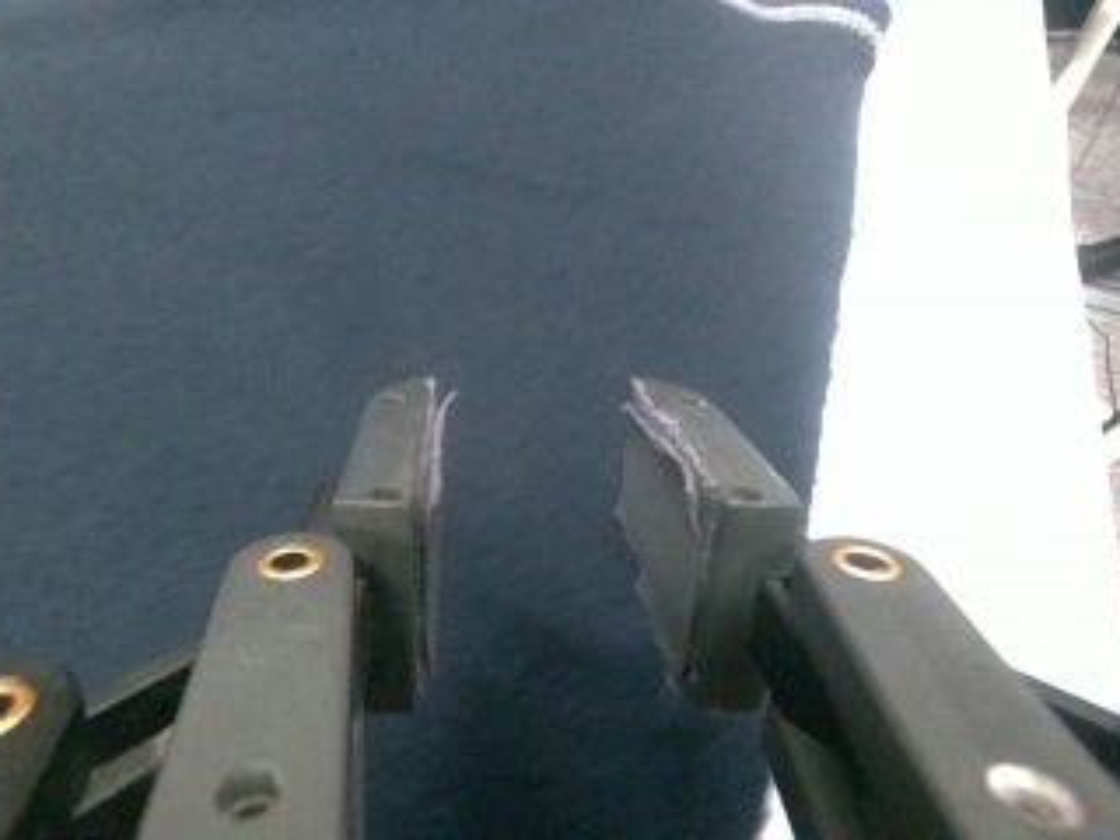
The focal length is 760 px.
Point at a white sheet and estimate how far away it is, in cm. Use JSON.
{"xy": [957, 351], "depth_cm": 16.5}
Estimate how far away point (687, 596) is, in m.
0.081
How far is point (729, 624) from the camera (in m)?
0.078
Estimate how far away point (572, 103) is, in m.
0.240
